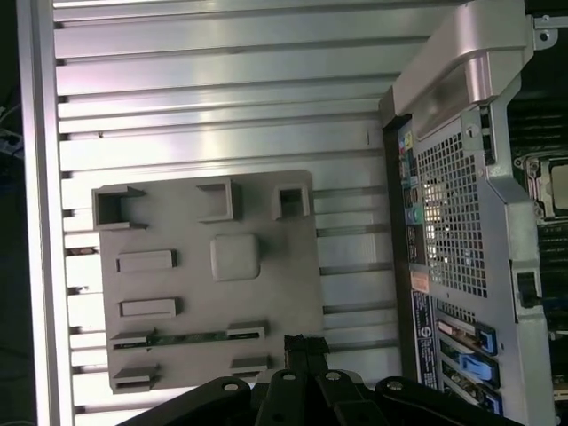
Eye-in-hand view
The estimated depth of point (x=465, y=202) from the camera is 9.3 inches.
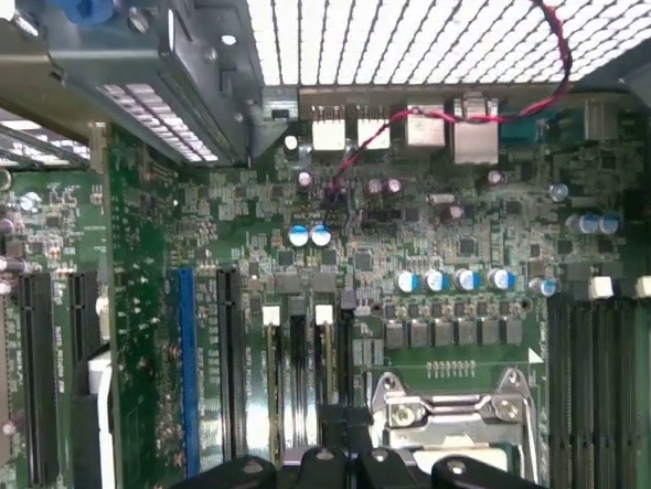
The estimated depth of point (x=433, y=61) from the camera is 5.4 inches.
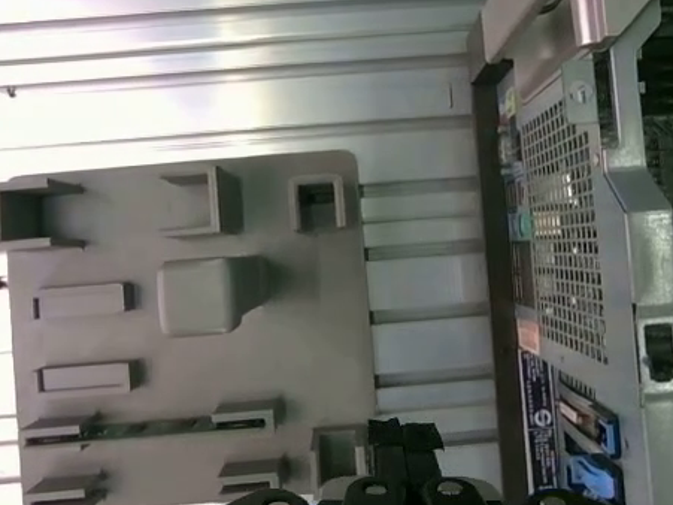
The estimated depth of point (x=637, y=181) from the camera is 8.2 inches.
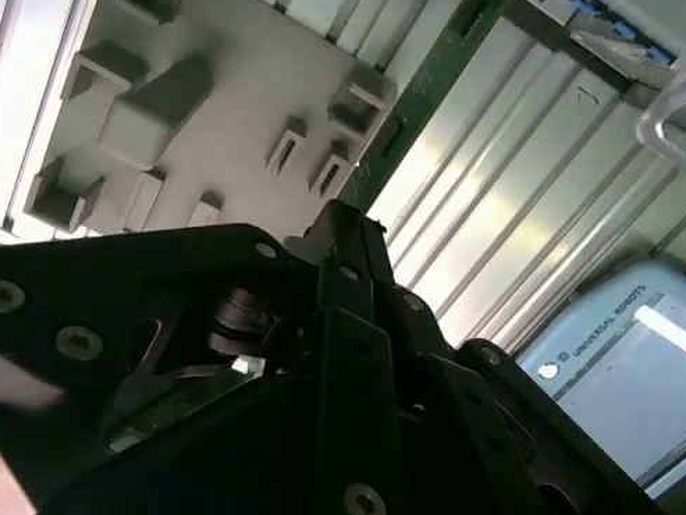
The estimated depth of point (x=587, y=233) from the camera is 18.1 inches.
